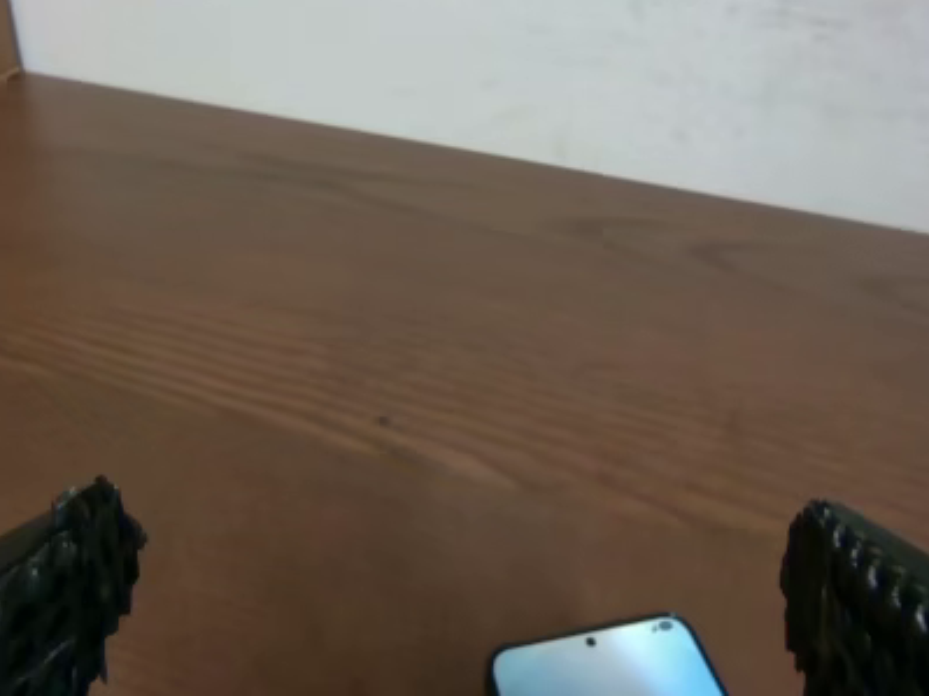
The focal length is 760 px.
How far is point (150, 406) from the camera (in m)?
0.340
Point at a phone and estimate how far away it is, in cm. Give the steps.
Location: (636, 657)
Edge pixels: (492, 655), (704, 655)
Apparent size = 704 − 492 = 212 px
Physical size ≈ 7.1 cm
Distance from the camera = focal length × physical size ÷ apparent size = 760 × 7.1 ÷ 212 = 25.5 cm
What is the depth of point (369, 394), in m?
0.360
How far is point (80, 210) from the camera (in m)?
0.478
